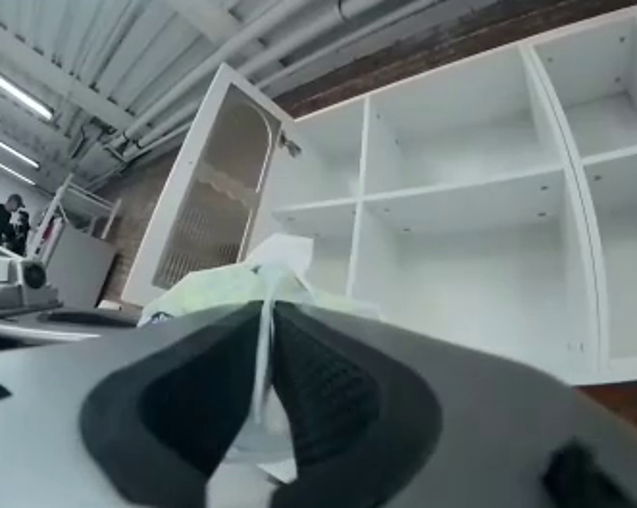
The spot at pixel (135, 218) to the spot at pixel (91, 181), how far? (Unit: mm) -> ~2536 millimeters
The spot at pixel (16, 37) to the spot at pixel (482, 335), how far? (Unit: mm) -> ~4002 millimeters
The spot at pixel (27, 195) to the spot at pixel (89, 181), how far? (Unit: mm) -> ~1832 millimeters
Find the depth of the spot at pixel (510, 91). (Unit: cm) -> ~61.5 centimeters
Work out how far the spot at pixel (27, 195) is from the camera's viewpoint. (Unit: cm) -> ~384.9 centimeters
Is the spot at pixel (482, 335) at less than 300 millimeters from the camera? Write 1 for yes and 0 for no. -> 0
